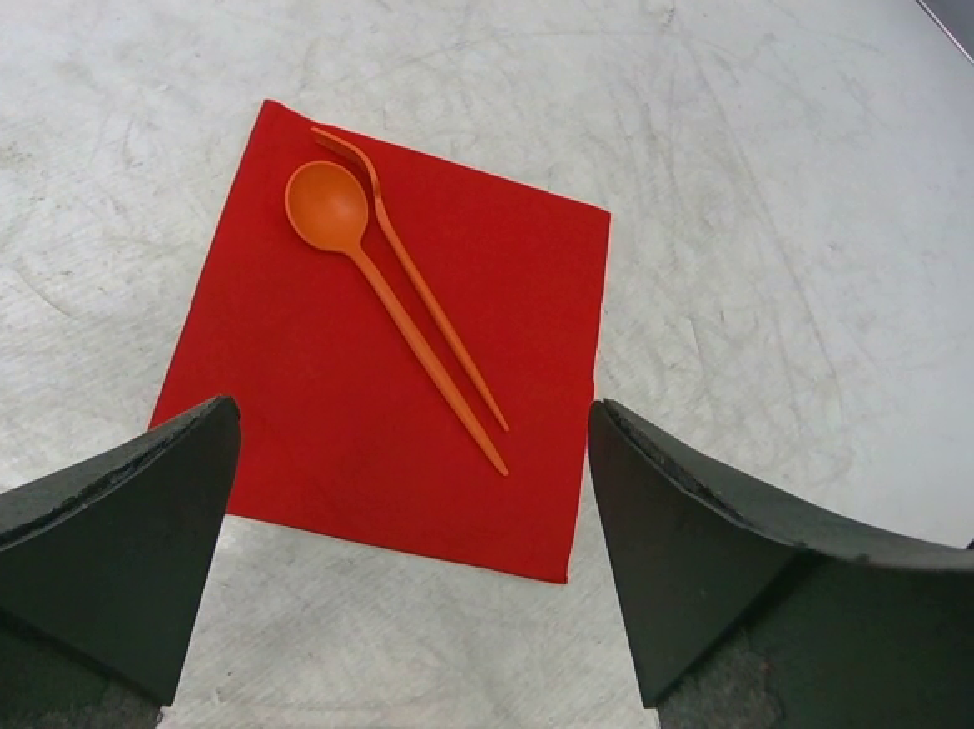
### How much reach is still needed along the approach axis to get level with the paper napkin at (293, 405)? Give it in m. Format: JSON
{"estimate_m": 0.081}

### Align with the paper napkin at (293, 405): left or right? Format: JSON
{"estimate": "left"}

